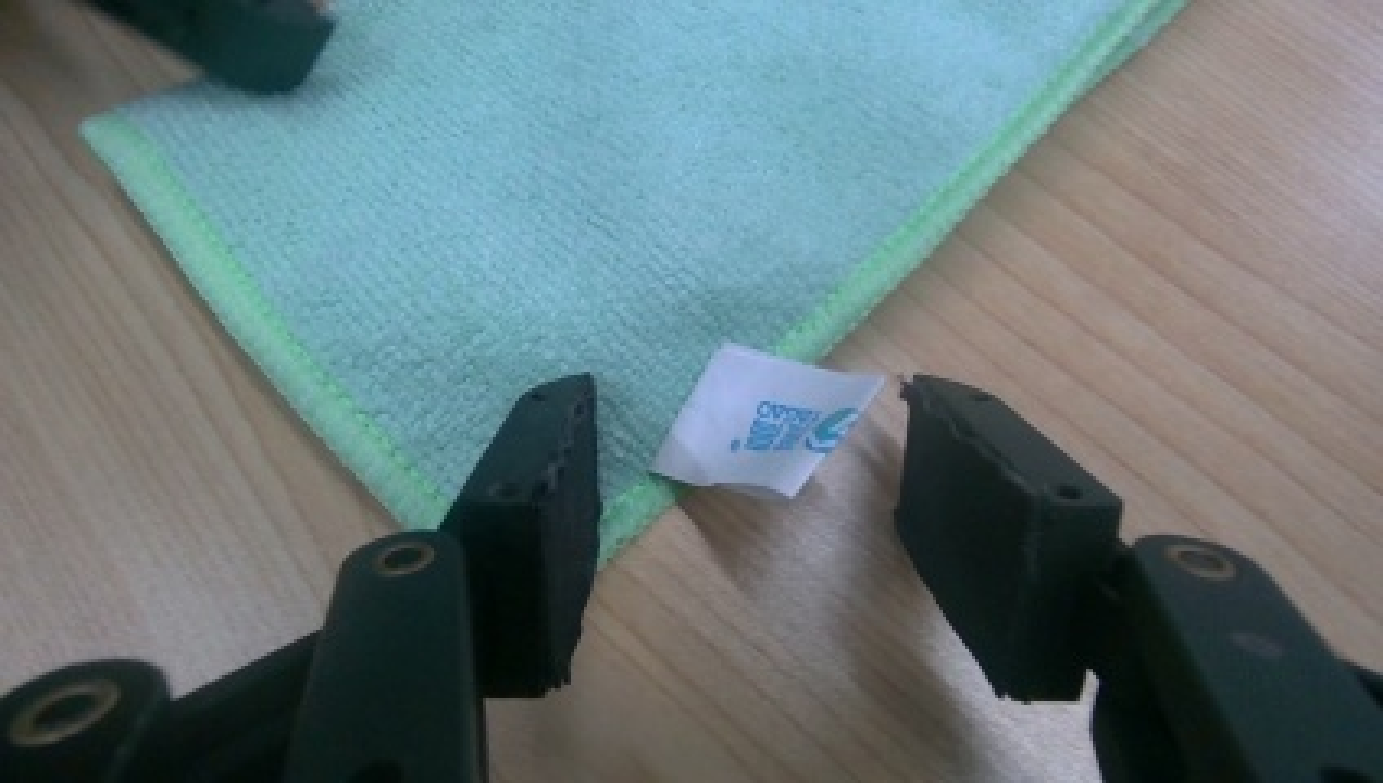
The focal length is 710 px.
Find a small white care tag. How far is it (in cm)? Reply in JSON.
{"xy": [771, 409], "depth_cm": 8.9}
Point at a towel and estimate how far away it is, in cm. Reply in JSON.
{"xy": [559, 187], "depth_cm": 11.7}
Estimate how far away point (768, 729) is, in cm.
9.7
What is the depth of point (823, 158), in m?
0.12
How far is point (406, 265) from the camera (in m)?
0.11
